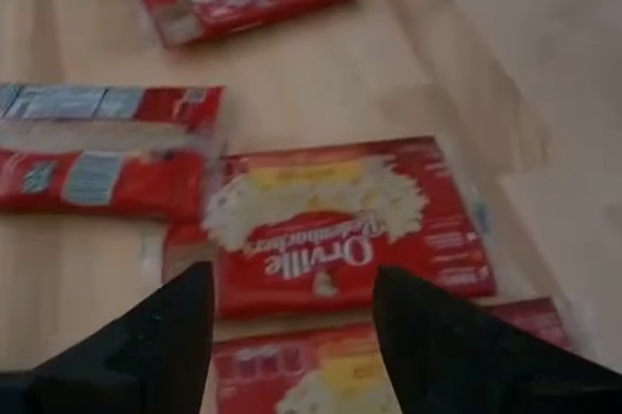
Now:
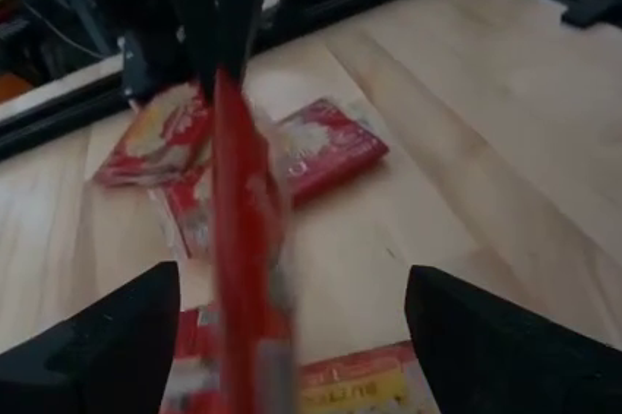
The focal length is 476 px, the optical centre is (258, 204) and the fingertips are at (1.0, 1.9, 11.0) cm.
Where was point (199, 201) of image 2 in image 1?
out of view
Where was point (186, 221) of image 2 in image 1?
[162, 14]
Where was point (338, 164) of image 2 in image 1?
out of view
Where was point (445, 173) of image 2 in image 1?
[412, 19]
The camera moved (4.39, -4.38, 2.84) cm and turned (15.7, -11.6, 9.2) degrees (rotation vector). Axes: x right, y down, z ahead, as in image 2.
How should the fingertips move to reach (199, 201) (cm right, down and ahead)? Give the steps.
Same point in image 1: out of view, so can't triangulate
Depth: about 36.3 cm
Right of the camera = (x - centre x) * depth / focal length = (199 - 258) * 36.3 / 476 = -4.5 cm
Down from the camera = (y - centre y) * depth / focal length = (201 - 204) * 36.3 / 476 = -0.2 cm
From the fingertips = (right, down, depth) - fingertips = (-4.5, -0.2, 36.3) - (1.0, 1.9, 11.0) = (-5.5, -2.1, 25.3) cm
Between the fingers? no
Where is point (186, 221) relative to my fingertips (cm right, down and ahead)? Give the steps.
Same point in image 1: (162, 14)
Lens distortion: small
Corrected for the turn = (162, 14) rotated by (-15.7, 11.6, -9.2) degrees = (246, 164)
Parallax in x = 246 - 186 = 60 px
Pixels from centre = 246 - 258 = -12 px
Depth = (focal length * move right - pixels from centre * move ahead) / parallax = (476 * 4.39 - (-12) * 2.84) / 60 = (2089.64 - (-34.08)) / 60 = 2123.72 / 60 = 35.4 cm
Right of the camera = (x - centre x) * depth / focal length = (186 - 258) * 35.4 / 476 = -5.4 cm
Down from the camera = (y - centre y) * depth / focal length = (221 - 204) * 35.4 / 476 = 1.3 cm
From the fingertips = (right, down, depth) - fingertips = (-5.4, 1.3, 35.4) - (1.0, 1.9, 11.0) = (-6.4, -0.6, 24.4) cm
Between the fingers? no
